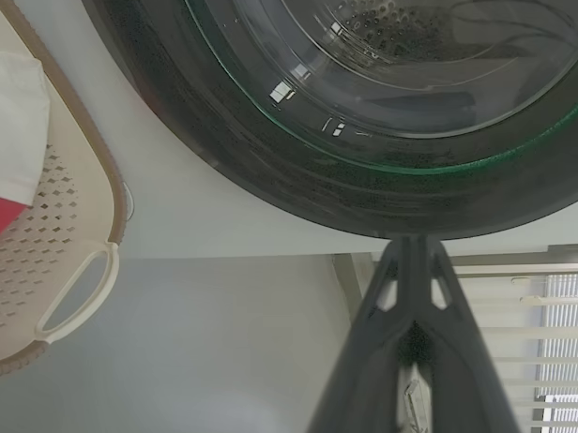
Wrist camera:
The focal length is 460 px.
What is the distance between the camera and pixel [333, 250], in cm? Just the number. 50
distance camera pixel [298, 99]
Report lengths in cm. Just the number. 45
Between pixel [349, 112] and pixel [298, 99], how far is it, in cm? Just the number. 5
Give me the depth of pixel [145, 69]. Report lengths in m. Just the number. 0.43
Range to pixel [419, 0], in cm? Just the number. 39
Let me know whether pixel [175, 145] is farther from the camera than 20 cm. Yes.
